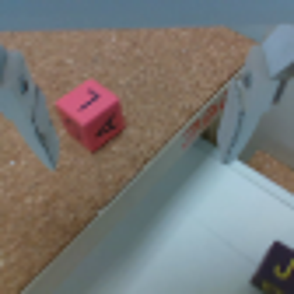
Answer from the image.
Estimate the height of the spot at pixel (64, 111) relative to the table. 3.4 cm
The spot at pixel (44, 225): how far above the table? 0.0 cm
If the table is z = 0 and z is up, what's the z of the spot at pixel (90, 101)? 3.6 cm
